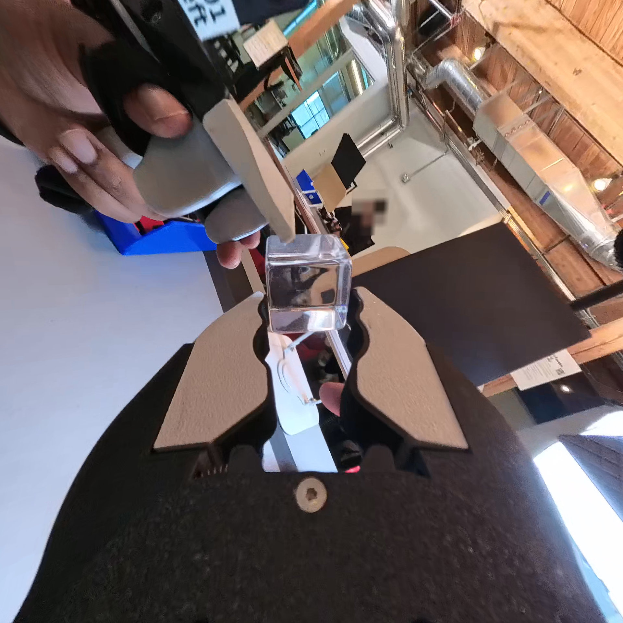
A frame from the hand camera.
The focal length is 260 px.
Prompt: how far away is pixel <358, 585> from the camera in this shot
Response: 3.9 centimetres

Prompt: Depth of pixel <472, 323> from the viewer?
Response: 50.6 centimetres

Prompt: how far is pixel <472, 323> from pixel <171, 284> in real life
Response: 55.0 centimetres

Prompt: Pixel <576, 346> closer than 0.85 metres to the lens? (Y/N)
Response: N

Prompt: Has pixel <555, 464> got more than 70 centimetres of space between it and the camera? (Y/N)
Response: N

